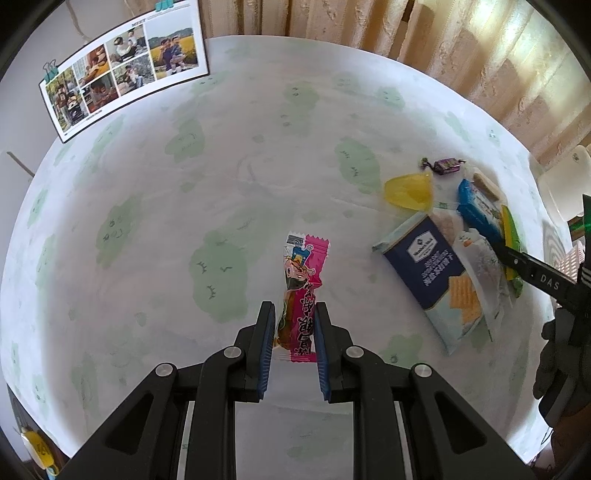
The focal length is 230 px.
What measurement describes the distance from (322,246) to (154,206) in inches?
6.12

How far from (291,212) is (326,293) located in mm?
71

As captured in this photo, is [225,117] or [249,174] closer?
[249,174]

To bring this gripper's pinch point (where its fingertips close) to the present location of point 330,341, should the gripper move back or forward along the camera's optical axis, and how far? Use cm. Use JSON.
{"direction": "back", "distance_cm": 4.5}

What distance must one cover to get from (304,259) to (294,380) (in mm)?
92

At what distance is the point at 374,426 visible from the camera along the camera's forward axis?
44 mm

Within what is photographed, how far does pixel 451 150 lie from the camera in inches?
9.14

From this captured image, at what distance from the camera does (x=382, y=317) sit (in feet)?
0.535

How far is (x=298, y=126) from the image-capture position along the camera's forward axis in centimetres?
21.5

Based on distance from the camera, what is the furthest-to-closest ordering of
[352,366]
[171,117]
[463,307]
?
[171,117] → [463,307] → [352,366]

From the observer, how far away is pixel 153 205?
176mm

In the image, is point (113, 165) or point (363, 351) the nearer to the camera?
point (363, 351)

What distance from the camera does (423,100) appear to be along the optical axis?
26.2 centimetres

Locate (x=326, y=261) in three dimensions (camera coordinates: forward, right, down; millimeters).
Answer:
(174, 24, 8)

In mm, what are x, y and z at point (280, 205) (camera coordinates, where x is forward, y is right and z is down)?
(185, -12, -37)

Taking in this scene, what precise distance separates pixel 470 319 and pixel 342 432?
0.462 ft

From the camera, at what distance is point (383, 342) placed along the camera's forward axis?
0.157 meters

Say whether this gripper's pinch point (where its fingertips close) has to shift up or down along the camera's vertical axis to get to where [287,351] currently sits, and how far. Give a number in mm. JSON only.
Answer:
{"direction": "down", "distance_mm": 18}

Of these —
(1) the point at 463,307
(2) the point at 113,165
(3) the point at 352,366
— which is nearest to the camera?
(3) the point at 352,366

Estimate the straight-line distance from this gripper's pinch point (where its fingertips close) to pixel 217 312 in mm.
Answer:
62

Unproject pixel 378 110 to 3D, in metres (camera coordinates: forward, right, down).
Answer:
(0.238, 0.107, -0.181)

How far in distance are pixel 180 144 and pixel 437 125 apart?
338 millimetres

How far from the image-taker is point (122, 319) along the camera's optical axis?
0.472 feet

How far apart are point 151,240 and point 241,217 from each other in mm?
82

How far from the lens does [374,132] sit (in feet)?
0.732

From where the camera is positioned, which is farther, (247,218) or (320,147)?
(320,147)

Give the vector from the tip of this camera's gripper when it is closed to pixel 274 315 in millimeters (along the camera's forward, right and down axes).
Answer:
(-19, -10, -2)
